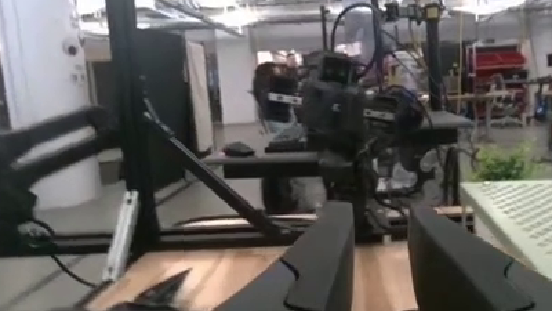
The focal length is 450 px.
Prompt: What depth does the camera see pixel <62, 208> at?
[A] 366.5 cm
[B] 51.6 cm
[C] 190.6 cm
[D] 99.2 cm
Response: [A] 366.5 cm

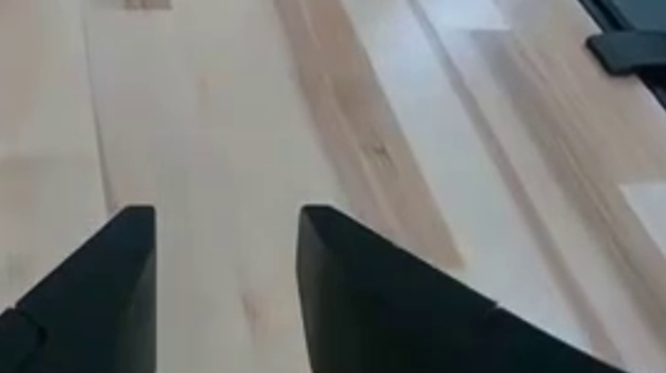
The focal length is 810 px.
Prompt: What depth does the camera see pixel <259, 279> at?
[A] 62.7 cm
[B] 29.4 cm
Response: [B] 29.4 cm

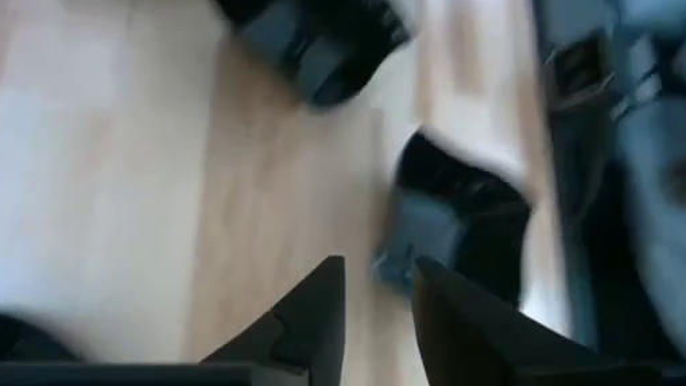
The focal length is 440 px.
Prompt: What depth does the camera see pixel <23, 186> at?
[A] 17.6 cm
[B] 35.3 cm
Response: [A] 17.6 cm

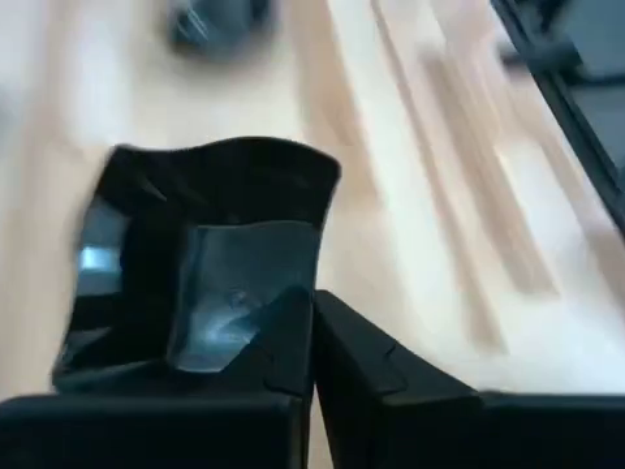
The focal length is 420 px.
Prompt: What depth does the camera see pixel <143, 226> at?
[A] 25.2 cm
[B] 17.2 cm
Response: [A] 25.2 cm

